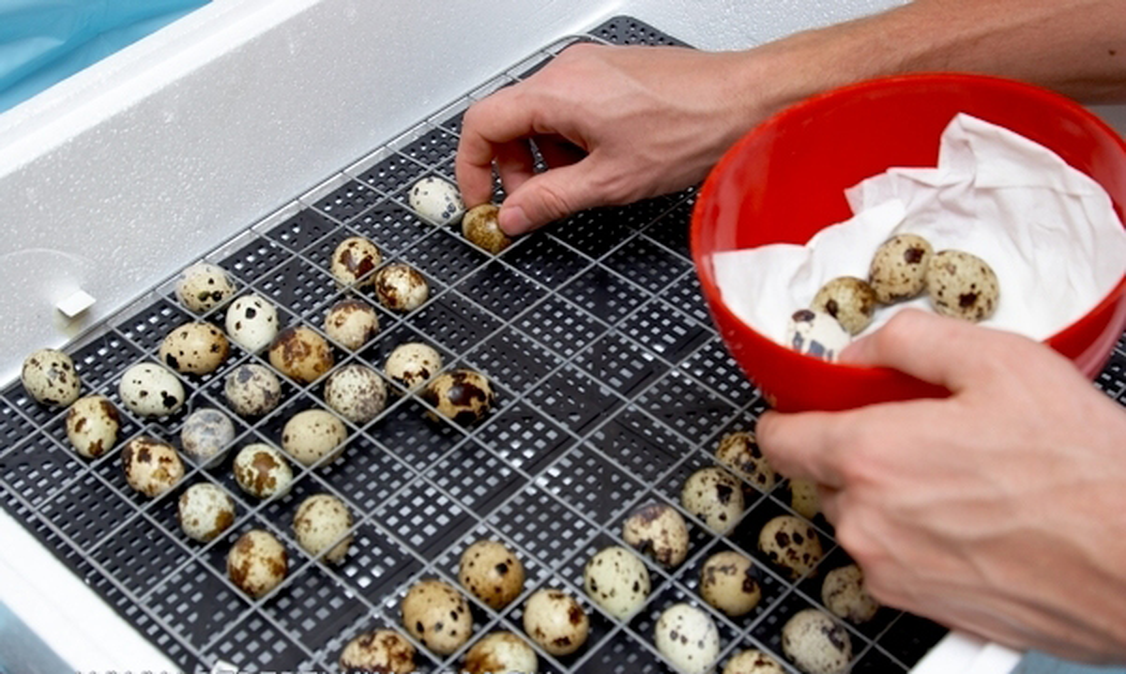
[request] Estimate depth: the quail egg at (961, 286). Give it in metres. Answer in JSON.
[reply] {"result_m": 0.817}
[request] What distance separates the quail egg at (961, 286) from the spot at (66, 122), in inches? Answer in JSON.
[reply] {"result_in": 15.6}
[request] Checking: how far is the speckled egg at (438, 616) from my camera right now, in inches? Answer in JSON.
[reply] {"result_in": 31.2}
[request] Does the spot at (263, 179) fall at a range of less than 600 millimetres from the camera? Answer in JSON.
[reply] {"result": false}
